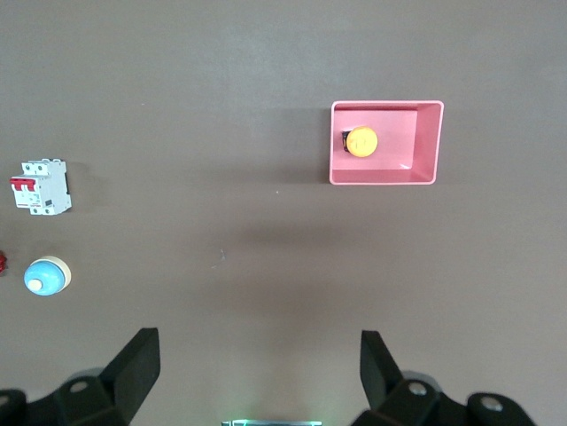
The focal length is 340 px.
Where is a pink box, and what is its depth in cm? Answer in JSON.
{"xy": [406, 126], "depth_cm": 51.2}
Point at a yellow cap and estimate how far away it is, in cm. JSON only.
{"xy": [361, 139], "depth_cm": 43.5}
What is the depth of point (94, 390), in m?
0.106
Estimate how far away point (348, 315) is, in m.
0.603
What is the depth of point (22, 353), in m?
0.629
